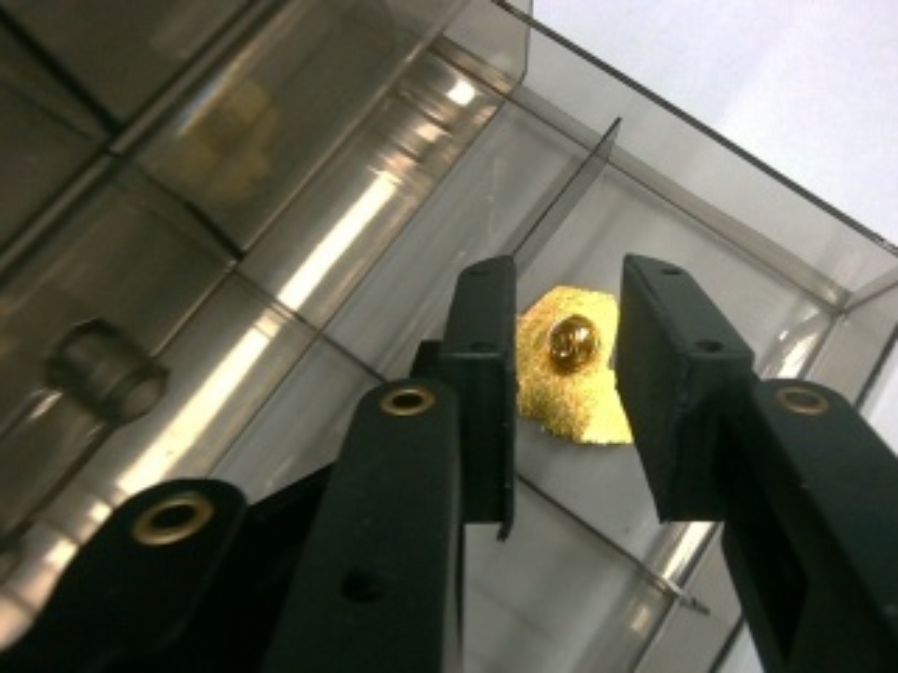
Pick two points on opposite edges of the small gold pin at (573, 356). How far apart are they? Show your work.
Real span ~ 3.3 cm
Opposite edges: (573, 287), (573, 441)
Span in the image = 441 - 287 = 154 px
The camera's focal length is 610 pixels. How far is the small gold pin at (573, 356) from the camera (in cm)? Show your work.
Distance = focal length * real span / span in the image = 610 * 3.3 / 154 = 13.1 cm
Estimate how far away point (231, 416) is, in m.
0.127
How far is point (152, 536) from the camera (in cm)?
5.4
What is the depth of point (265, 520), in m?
0.060
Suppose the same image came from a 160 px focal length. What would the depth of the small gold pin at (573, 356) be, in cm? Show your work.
Distance = focal length * real span / span in the image = 160 * 3.3 / 154 = 3.4 cm
